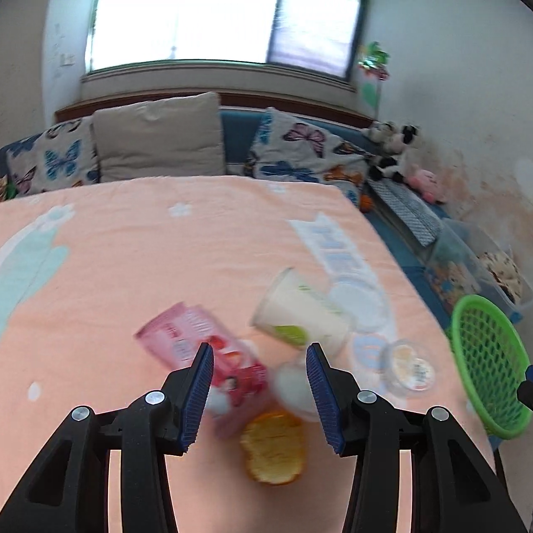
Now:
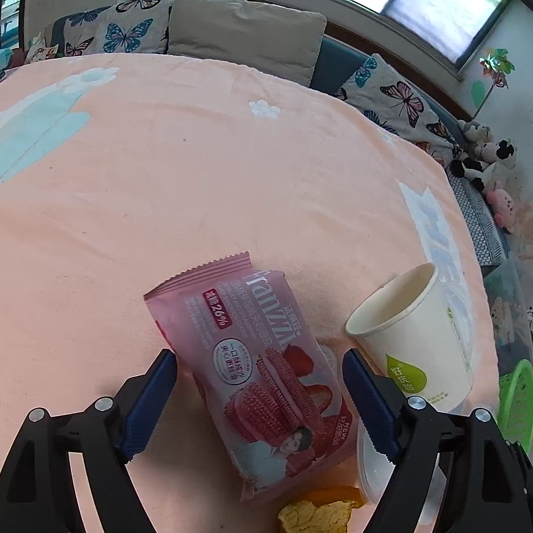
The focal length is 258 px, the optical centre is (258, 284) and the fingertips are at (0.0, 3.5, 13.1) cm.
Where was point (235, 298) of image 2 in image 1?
[179, 323]
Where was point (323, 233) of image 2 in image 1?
[230, 278]
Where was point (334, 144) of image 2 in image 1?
[233, 215]
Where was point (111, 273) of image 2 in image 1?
[113, 334]
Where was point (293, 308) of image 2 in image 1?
[211, 319]
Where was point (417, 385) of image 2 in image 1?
[304, 337]
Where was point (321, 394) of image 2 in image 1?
[237, 356]
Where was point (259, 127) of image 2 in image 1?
[179, 225]
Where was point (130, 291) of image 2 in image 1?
[124, 339]
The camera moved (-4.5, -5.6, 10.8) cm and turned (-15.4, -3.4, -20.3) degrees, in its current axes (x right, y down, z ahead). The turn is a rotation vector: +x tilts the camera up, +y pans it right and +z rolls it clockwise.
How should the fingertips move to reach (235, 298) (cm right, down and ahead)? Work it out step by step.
Same point in image 1: (179, 323)
Lens distortion: small
With the camera's turn undone = (179, 323) rotated by (15.4, 3.4, 20.3) degrees = (198, 228)
Parallax in y = 228 - 298 = -70 px
Pixels from centre = 228 - 284 = -56 px
Depth = (focal length * move down - pixels from centre * move ahead) / parallax = (258 * (-5.6) - (-56) * 10.8) / (-70) = (-1444.8 - (-604.8)) / (-70) = -840 / (-70) = 12.0 cm
Right of the camera = (x - centre x) * depth / focal length = (235 - 258) * 12.0 / 258 = -1.1 cm
Down from the camera = (y - centre y) * depth / focal length = (298 - 284) * 12.0 / 258 = 0.7 cm
From the fingertips = (right, down, depth) - fingertips = (-1.1, 0.7, 12.0) - (0.0, 3.5, 13.1) = (-1.1, -2.8, -1.1) cm
Is that point where the fingertips would close? no
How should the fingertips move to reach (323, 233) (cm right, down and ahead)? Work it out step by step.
Same point in image 1: (230, 278)
Lens distortion: small
With the camera's turn undone = (230, 278) rotated by (15.4, 3.4, 20.3) degrees = (261, 201)
Parallax in x = 261 - 323 = -62 px
Pixels from centre = 261 - 258 = 3 px
Depth = (focal length * move right - pixels from centre * move ahead) / parallax = (258 * (-4.5) - 3 * 10.8) / (-62) = (-1161 - 32.4) / (-62) = -1193.4 / (-62) = 19.2 cm
Right of the camera ~ 5.0 cm
Down from the camera ~ -3.9 cm
From the fingertips = (right, down, depth) - fingertips = (5.0, -3.9, 19.2) - (0.0, 3.5, 13.1) = (5.0, -7.4, 6.1) cm
Is that point where the fingertips would close? no
